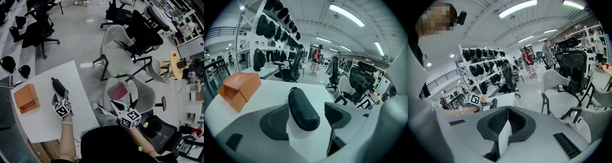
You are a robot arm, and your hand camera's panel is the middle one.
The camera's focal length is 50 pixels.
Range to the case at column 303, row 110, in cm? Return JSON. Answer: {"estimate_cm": 12.3}
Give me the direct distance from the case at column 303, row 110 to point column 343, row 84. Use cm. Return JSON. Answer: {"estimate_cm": 86.8}
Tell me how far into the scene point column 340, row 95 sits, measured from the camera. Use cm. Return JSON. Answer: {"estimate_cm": 51.2}
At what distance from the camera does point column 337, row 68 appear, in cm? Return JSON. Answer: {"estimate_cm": 116.9}
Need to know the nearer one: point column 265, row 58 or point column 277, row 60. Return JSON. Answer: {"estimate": "point column 265, row 58"}
